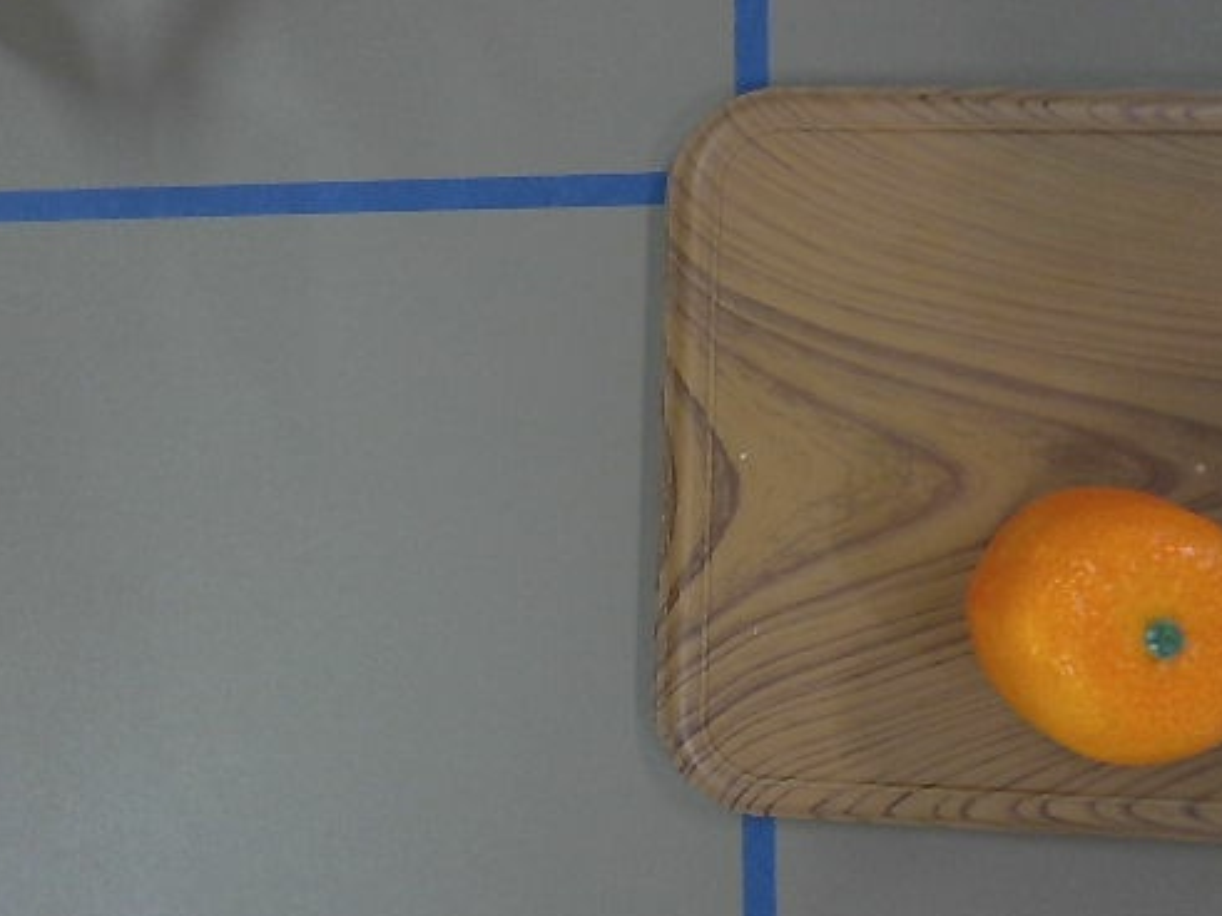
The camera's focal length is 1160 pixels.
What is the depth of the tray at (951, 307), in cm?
33.8
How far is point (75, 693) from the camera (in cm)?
37.3
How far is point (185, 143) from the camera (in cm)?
36.9
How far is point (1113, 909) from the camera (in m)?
0.342
